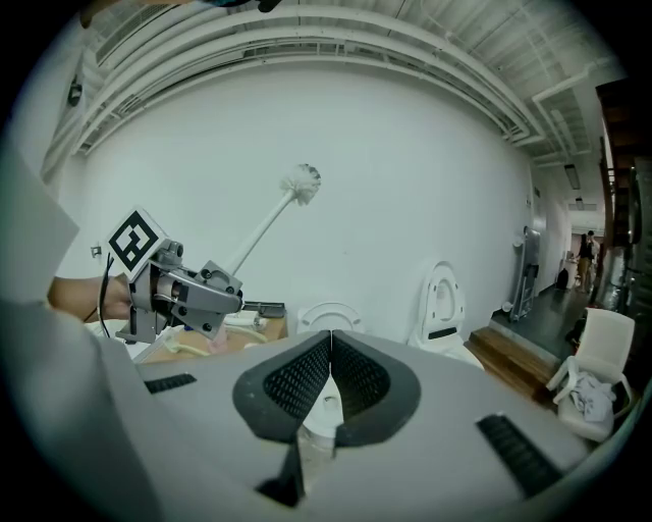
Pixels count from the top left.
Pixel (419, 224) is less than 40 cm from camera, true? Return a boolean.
false
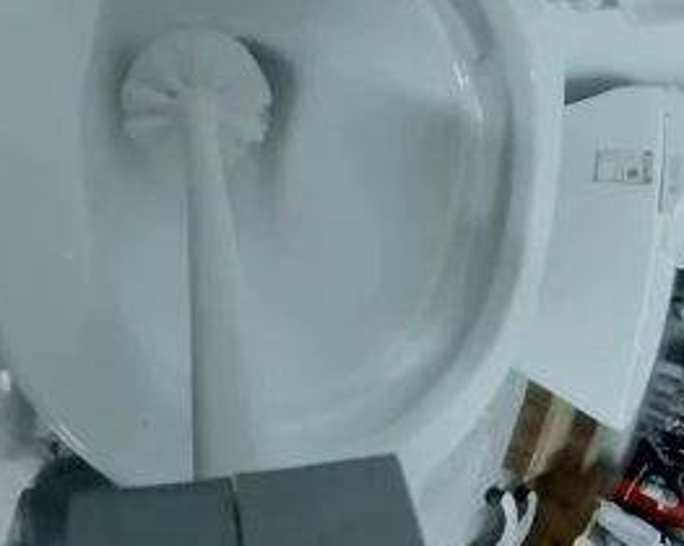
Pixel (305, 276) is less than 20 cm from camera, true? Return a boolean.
false
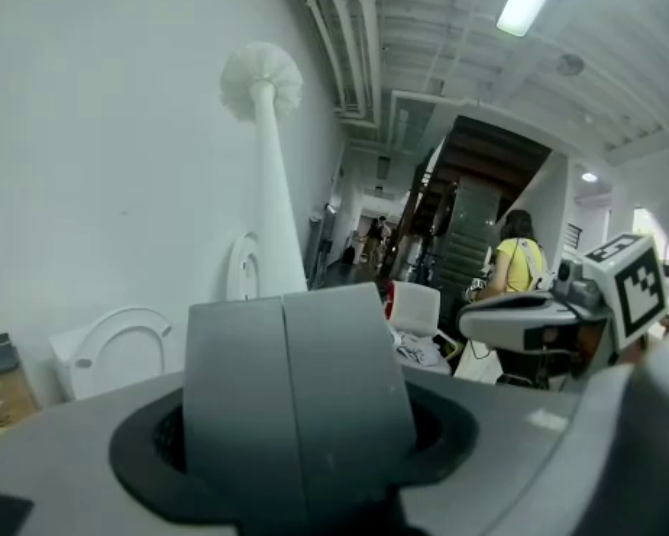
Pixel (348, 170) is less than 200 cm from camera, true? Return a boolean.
false
